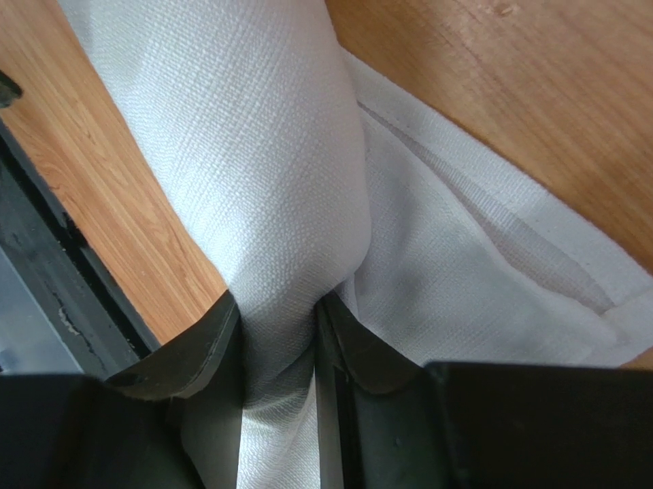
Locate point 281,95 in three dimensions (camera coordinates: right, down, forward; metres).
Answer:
(-0.010, -0.033, 0.097)

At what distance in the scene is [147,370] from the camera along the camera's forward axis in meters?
0.07

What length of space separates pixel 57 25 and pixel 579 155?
0.22 meters

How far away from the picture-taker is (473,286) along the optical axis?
12.1 cm

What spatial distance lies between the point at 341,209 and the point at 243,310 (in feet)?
0.12

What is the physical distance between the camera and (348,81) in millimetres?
114

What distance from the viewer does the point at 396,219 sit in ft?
0.41

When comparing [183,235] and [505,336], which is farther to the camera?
[183,235]

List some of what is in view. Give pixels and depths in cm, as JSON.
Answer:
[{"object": "napkin", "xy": [280, 153], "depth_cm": 10.0}]

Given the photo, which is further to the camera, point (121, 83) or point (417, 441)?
point (121, 83)

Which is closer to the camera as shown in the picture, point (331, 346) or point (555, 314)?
point (331, 346)

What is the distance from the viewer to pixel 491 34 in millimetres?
98

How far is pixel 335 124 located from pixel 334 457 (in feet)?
0.23

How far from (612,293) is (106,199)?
228mm

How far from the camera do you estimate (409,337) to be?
0.448 feet

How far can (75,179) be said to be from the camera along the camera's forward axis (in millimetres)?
245

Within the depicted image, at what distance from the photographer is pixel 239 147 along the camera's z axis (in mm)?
99

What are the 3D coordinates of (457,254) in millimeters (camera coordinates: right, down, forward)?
(34, 3, 120)
